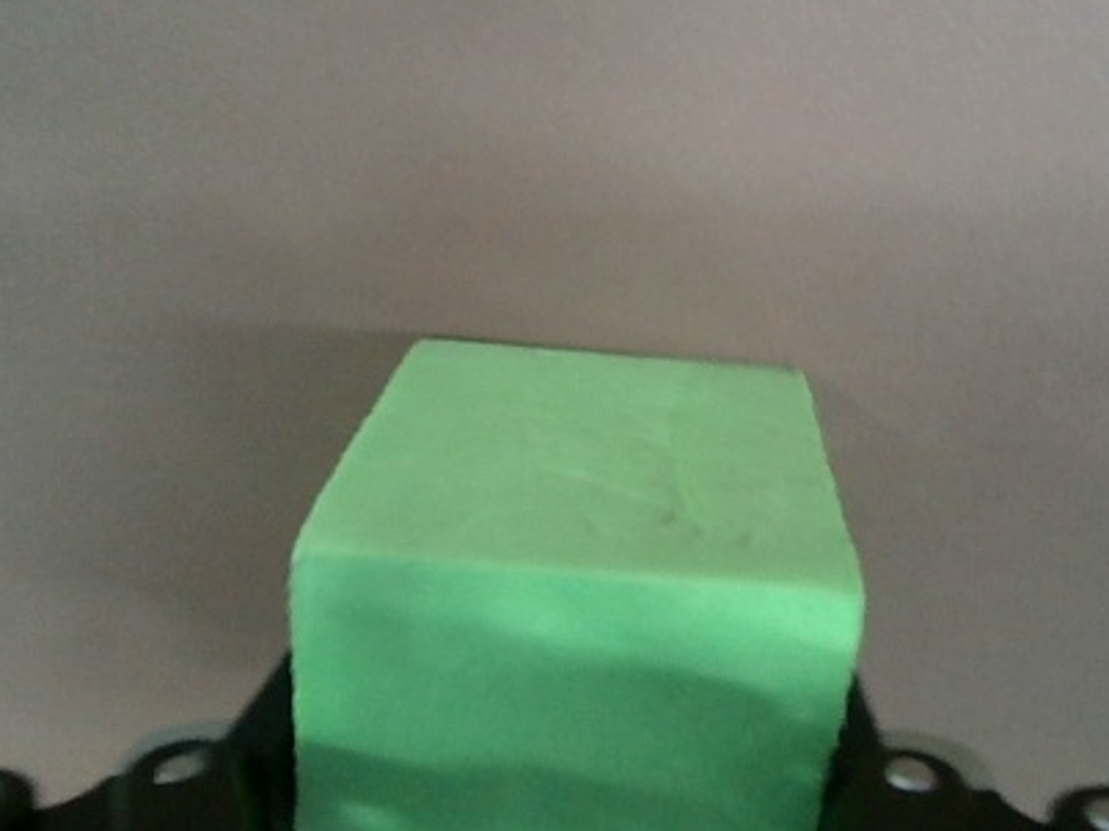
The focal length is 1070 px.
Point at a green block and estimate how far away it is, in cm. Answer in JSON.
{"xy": [573, 570], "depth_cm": 10.9}
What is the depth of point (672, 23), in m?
0.14
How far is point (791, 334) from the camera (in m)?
0.16
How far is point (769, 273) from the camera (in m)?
0.15
